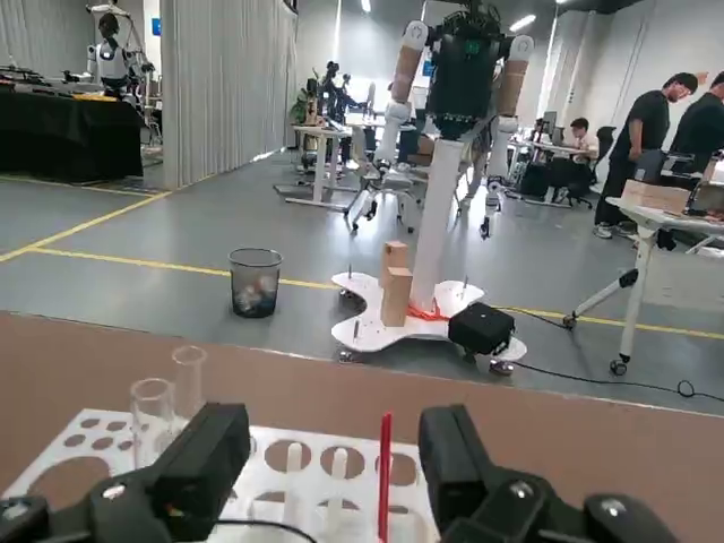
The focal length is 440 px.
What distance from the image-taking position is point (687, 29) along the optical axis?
559.0 centimetres

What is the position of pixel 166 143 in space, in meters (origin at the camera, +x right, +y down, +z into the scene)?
(-1.934, -1.296, 4.235)

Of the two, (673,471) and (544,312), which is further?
(544,312)

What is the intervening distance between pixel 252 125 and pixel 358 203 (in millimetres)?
2740

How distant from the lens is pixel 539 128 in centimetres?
642.3

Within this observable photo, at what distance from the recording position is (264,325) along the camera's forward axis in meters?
2.06

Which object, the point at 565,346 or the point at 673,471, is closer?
the point at 673,471

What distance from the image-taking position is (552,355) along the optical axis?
6.976 feet

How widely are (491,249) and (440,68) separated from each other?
2299 mm

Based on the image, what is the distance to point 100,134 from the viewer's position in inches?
159.11

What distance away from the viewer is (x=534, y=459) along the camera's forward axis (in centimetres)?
37.8

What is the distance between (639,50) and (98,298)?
735.1 centimetres

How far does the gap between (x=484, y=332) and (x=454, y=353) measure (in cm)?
30.1

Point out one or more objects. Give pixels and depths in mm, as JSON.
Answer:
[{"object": "red tube", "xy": [386, 449], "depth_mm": 190}]

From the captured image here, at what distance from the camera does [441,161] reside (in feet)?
6.21

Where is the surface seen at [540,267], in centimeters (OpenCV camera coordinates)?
(137.9, -6.8, 344.9)

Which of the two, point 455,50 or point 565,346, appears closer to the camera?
point 455,50

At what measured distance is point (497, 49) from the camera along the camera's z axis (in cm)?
167.7
